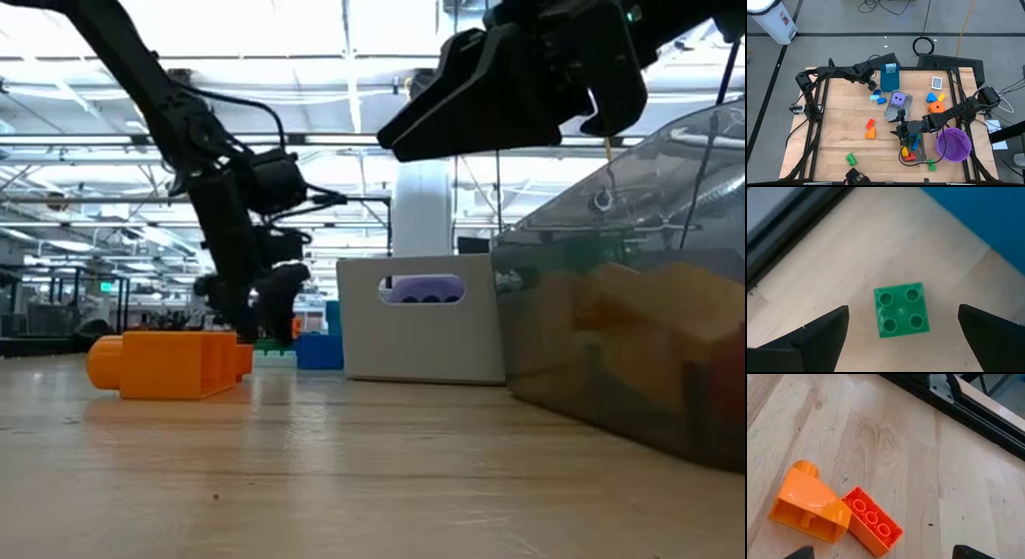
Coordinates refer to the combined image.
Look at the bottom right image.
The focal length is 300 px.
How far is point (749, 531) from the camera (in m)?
0.239
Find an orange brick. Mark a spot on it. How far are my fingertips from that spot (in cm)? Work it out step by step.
Where the fingertips would meet: at (882, 556), depth ~ 10.9 cm
Orange brick: at (808, 505), depth ~ 24.0 cm
Forward = object depth - fingertip depth = 24.0 - 10.9 = 13.1 cm
Right of the fingertips ~ -4.7 cm
Down from the fingertips ~ -1.9 cm
Total distance = sqrt(forward**2 + right**2 + down**2) = sqrt(13.1**2 + (-4.7)**2 + (-1.9)**2) = 14.0 cm
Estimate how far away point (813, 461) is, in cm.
31.3
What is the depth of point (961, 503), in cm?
39.7
